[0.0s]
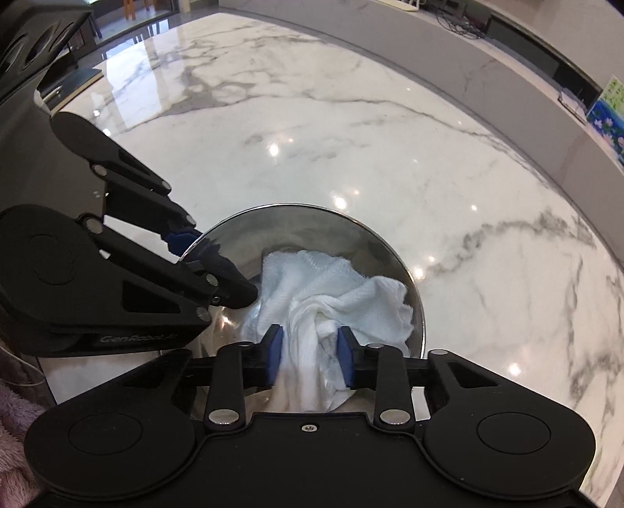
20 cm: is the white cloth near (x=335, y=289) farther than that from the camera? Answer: No
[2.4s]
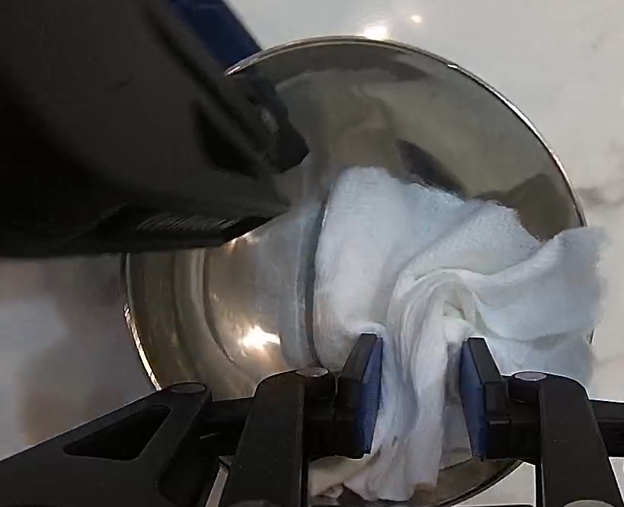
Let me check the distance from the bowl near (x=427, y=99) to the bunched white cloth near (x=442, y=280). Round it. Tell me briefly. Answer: Best guess: 5 cm.
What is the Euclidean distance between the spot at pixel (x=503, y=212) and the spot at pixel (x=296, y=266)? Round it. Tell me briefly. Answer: 6 cm
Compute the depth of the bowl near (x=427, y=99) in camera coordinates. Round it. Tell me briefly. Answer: Looks like 15 cm.
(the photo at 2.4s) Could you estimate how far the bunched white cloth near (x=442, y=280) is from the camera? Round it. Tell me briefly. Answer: Estimated at 14 cm.
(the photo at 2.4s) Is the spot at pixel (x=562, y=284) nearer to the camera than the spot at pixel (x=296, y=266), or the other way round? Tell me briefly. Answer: The spot at pixel (x=562, y=284), by the look of it.
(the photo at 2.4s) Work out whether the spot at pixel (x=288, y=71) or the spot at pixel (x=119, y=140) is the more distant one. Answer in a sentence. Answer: The spot at pixel (x=288, y=71) lies farther out.
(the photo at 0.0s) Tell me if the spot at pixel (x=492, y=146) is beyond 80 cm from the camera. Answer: No
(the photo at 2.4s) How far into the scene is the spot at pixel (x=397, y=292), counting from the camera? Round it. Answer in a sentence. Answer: The depth is 14 cm.
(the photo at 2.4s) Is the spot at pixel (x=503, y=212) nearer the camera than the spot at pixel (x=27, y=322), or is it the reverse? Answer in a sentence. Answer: The spot at pixel (x=503, y=212) is closer to the camera.
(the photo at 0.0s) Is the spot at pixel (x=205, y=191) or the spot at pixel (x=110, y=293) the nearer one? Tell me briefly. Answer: Closer: the spot at pixel (x=110, y=293)
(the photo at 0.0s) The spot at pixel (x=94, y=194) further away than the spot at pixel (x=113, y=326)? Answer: Yes
